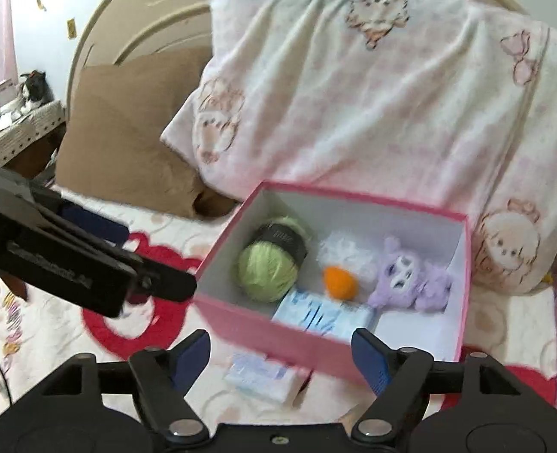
> Identify whichever of the surface at (40, 311) and the surface at (376, 71) lies farther from the camera.
the surface at (40, 311)
> Tell me how much more distant the surface at (216, 91) is than the surface at (329, 285).
70 mm
> Distance from the surface at (329, 285) to the surface at (190, 69)?
461 mm
> I want to know how far the surface at (190, 69) is from the camera.
539 mm
> What depth does the camera see the surface at (522, 347) at?
305 mm
> Find the distance between the surface at (144, 123) and the camera.
586 mm
> Find the real distance, not the image one, between the surface at (216, 91) and the surface at (376, 71).
245 mm
> Report the point-to-point distance between the surface at (144, 123) and the surface at (522, 347).
743 mm
